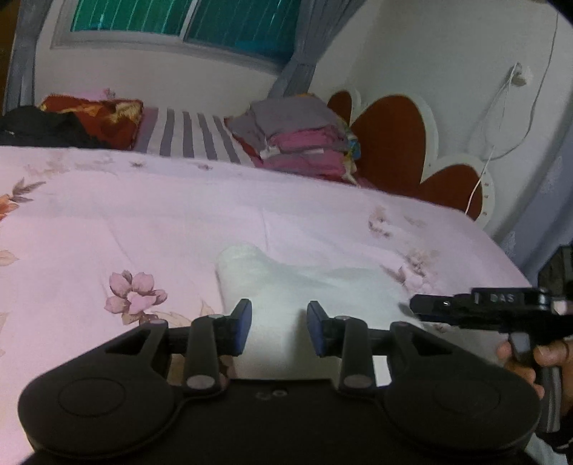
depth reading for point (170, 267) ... 0.21 m
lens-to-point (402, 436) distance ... 0.04 m
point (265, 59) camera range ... 1.39 m
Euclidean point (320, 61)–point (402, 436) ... 1.89 m
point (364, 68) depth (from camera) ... 1.40 m
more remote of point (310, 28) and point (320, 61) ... Point (320, 61)
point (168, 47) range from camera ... 1.12 m
